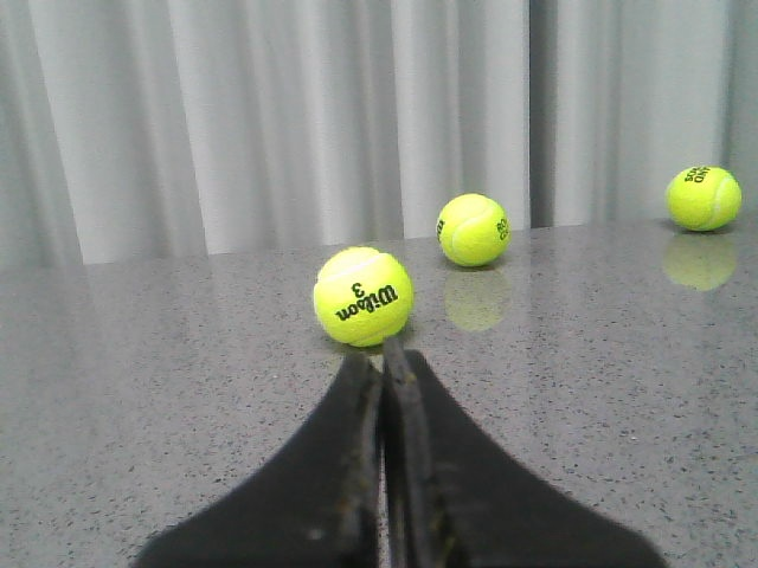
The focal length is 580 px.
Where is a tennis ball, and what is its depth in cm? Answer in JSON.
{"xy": [364, 289], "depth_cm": 37.2}
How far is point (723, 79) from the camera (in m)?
0.622
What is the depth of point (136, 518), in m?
0.256
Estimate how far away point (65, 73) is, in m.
0.607
